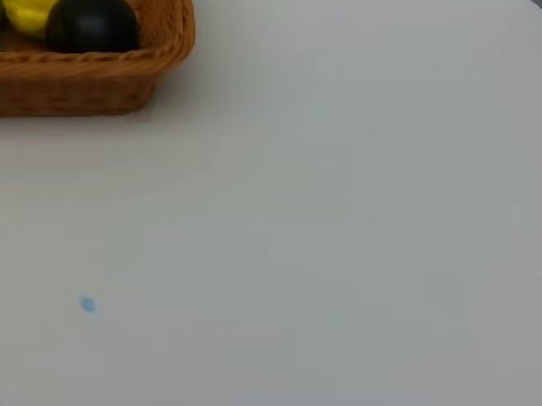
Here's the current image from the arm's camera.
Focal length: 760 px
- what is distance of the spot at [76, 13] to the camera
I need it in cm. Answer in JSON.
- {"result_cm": 51.0}
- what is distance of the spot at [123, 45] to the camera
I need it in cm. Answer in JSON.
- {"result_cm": 52.2}
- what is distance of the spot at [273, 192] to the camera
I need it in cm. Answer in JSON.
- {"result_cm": 51.6}
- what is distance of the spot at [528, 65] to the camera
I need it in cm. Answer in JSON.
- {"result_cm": 63.8}
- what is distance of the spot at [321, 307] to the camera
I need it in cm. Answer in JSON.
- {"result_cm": 45.5}
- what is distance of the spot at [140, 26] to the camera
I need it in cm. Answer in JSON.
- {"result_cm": 61.2}
